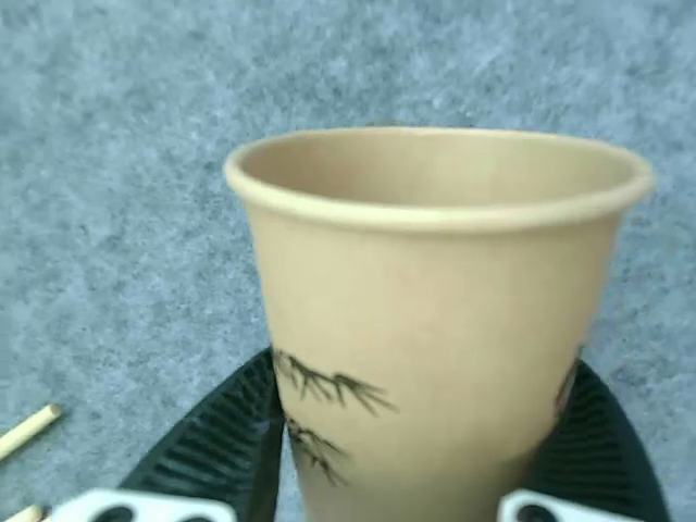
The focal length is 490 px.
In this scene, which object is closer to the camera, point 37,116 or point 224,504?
point 224,504

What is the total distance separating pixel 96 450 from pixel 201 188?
0.09 meters

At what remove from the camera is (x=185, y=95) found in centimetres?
12.3

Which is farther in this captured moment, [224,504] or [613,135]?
[613,135]

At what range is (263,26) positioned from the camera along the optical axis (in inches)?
4.64

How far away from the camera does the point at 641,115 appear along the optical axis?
0.12 m

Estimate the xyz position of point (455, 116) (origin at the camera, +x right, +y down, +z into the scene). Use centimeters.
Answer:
(2.4, -3.6, 12.3)

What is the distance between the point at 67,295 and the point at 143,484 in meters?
0.08

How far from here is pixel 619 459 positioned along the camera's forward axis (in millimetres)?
82

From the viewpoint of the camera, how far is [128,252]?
134 mm

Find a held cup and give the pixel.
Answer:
[435, 283]

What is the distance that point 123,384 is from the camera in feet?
0.48

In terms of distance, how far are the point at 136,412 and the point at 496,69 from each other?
0.14 metres

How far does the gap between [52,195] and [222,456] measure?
0.294 ft

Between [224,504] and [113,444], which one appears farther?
[113,444]

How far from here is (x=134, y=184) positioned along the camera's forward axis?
0.13 m

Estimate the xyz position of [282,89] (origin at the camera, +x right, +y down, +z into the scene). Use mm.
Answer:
(-19, -42, 122)

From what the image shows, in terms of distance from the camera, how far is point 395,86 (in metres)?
0.12
